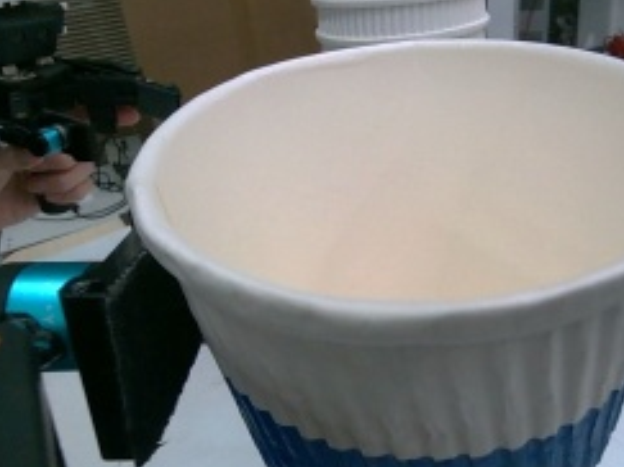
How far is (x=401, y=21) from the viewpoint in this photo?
22.0 centimetres

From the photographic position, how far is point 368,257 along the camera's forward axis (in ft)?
0.388

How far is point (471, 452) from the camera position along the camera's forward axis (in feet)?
0.199

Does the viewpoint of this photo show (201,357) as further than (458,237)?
Yes

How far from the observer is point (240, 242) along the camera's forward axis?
96 millimetres

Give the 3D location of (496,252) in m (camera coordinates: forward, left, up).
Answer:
(0.110, -0.037, -0.004)

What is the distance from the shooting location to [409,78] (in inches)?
4.22

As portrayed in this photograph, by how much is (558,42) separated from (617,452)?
309.0 cm

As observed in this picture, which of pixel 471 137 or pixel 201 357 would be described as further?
pixel 201 357

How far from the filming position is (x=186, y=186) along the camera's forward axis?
0.280ft

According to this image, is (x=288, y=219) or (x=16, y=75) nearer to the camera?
(x=288, y=219)

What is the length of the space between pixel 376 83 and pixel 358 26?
132 mm

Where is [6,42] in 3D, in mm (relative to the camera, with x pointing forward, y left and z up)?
(377, 194, 122)

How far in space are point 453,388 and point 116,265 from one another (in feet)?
0.167

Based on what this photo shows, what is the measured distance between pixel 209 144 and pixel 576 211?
0.208 ft

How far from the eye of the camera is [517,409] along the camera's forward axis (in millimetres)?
57

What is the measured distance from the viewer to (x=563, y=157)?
0.313 feet

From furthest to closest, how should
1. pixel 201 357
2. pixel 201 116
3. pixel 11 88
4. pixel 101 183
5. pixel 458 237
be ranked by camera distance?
pixel 101 183
pixel 201 357
pixel 11 88
pixel 458 237
pixel 201 116

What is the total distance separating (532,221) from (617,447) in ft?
0.878

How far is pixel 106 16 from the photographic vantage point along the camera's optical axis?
7.628 ft

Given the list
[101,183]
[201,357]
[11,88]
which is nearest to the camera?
[11,88]

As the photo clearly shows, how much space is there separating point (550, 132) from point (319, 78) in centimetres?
4.3

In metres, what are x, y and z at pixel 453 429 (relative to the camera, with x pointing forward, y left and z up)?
(0.058, -0.015, -0.021)
